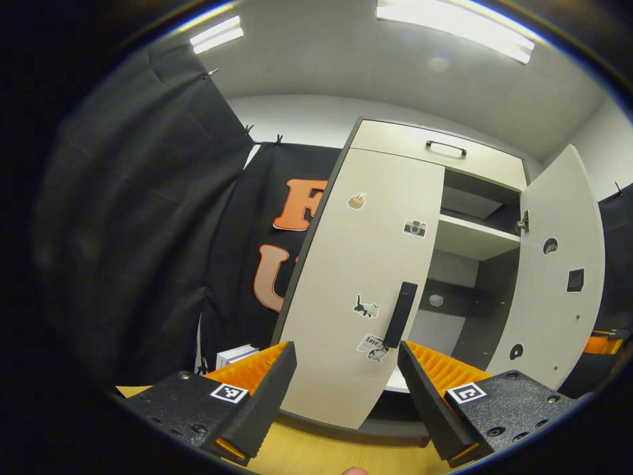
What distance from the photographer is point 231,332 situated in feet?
3.09

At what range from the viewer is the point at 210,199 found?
2.996 feet

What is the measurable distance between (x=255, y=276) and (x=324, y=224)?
2.095 feet

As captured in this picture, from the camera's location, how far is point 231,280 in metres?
0.98

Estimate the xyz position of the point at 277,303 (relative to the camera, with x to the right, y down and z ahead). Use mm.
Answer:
(-184, 340, 912)

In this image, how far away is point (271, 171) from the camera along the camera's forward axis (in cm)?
112.7

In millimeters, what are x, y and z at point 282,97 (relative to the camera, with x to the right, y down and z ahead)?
(-494, -1907, 2020)

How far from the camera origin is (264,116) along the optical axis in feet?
6.43

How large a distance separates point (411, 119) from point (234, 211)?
186.8 cm

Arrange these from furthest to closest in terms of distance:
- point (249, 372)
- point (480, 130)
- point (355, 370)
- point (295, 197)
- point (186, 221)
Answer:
point (480, 130) → point (295, 197) → point (186, 221) → point (355, 370) → point (249, 372)

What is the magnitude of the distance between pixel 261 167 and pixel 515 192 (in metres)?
1.20

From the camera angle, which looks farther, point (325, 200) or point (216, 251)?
point (216, 251)

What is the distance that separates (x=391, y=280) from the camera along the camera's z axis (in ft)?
1.31

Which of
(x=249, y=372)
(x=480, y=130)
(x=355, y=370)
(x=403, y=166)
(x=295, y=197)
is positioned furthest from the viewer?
(x=480, y=130)

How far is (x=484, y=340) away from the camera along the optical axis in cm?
36.6

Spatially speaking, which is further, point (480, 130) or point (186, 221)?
point (480, 130)

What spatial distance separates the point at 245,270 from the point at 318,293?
67.6cm

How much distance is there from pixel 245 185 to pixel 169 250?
569 mm

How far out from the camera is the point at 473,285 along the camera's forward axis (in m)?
0.59

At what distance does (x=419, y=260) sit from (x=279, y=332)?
352 mm

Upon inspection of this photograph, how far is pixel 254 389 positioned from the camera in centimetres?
7.8

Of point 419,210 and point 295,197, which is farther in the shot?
point 295,197

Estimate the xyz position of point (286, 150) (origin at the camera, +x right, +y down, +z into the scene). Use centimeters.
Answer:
(-19.7, -59.0, 117.2)
